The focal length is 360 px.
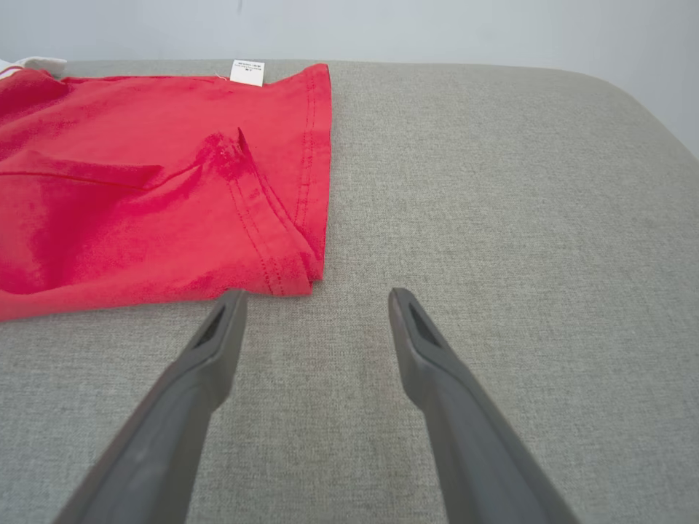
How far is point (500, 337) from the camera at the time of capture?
0.170 meters

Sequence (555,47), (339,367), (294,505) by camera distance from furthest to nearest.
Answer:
(555,47) > (339,367) > (294,505)

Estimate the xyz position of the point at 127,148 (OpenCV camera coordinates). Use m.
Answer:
(-0.140, -0.071, 0.214)

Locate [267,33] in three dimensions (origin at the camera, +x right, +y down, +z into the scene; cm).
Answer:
(-10.5, -29.3, 44.6)

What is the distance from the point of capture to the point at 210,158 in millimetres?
204

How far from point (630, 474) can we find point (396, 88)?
28.7cm

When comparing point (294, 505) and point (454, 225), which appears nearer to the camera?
point (294, 505)

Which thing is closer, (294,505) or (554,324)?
(294,505)

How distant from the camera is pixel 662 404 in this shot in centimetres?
16.4

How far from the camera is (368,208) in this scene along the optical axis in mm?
206

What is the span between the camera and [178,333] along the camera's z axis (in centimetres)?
15.5

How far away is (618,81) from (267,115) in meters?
0.552

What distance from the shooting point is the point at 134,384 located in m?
0.142

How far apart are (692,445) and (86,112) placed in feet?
1.267

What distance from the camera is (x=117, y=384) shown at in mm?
141

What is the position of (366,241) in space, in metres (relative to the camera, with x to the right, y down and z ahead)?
(0.009, -0.011, 0.192)

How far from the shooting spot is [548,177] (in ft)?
0.797

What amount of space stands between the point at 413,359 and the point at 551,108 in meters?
0.314

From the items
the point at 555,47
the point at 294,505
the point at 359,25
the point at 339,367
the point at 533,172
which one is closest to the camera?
the point at 294,505

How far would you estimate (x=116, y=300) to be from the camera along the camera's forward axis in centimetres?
15.2

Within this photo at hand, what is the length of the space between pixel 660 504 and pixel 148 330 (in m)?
0.225

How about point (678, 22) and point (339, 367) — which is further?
point (678, 22)

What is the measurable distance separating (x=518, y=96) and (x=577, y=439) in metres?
0.276
